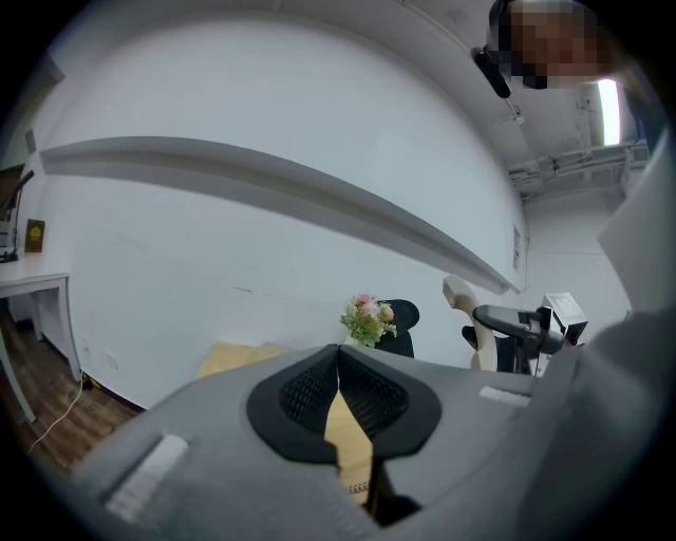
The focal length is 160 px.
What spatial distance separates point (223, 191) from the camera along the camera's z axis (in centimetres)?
57.0

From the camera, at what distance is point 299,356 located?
0.291 ft

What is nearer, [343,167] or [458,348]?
[343,167]

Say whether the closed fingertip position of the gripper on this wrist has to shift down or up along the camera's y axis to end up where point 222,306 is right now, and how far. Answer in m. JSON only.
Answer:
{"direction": "down", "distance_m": 0.112}

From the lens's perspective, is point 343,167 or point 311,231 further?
point 311,231

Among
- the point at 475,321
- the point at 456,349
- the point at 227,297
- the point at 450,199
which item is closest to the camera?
the point at 475,321

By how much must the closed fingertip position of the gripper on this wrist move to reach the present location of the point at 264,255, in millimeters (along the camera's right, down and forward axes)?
(-326, -111, 539)

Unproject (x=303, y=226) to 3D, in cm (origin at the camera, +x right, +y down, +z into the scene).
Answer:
(-15.9, -19.2, 70.5)

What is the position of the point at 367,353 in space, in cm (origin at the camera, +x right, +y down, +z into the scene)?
(1.8, 5.4, 9.3)

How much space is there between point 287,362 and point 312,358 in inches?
0.58

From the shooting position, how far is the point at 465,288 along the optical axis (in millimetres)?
239

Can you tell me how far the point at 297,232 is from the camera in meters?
0.696

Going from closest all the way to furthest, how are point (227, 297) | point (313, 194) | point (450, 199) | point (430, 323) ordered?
point (227, 297) < point (313, 194) < point (450, 199) < point (430, 323)

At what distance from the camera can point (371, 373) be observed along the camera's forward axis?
0.244 ft

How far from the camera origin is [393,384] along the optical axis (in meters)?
0.062

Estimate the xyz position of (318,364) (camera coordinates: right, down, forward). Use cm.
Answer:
(-1.2, 5.5, 8.3)

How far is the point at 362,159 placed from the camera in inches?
23.51

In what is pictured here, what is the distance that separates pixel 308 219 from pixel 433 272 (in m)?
0.909

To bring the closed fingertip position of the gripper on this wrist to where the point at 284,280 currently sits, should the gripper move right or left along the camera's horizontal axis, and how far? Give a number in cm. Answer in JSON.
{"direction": "left", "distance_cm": 24.6}

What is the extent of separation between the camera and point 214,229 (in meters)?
0.568

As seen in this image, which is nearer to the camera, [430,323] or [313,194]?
[313,194]

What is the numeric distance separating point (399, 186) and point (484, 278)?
1571 mm

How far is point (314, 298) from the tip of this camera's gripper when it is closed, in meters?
0.642

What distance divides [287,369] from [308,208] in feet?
2.383

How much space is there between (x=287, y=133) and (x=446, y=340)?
5.720 ft

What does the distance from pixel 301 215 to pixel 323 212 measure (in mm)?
107

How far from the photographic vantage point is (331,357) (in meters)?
0.095
